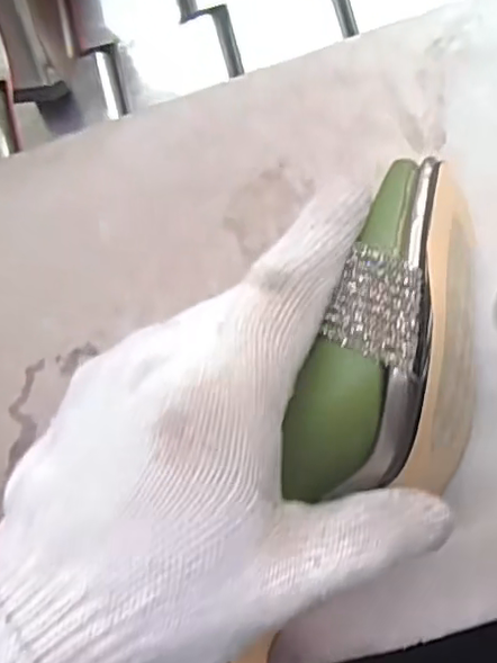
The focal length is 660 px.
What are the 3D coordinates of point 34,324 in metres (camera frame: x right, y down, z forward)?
(-0.091, -0.002, 0.312)

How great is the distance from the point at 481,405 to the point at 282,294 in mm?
114

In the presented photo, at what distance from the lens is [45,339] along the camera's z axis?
0.310 meters

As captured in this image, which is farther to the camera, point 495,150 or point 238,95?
point 238,95

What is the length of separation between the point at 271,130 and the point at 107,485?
17.6 centimetres

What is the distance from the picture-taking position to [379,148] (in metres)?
0.281

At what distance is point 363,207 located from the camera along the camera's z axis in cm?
21.3

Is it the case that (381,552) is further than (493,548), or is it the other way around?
(493,548)

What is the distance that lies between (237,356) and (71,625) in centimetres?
8.3

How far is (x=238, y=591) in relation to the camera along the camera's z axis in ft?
0.594

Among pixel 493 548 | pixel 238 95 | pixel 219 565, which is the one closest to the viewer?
pixel 219 565

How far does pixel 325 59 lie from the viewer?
29.4cm

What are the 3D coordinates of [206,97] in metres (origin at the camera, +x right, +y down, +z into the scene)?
(-0.016, -0.102, 0.307)

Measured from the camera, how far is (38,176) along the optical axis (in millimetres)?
324

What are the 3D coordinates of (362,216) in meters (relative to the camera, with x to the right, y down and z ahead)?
(0.037, -0.036, 0.211)

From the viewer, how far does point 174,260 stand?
0.300m

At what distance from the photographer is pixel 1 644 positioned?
0.177 metres

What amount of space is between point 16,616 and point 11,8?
0.962 feet

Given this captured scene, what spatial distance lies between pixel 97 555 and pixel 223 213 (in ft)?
0.533

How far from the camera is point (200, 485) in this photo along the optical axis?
0.177 metres

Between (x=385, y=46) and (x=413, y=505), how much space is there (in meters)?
0.198

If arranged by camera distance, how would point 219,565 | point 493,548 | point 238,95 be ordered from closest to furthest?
point 219,565 → point 493,548 → point 238,95
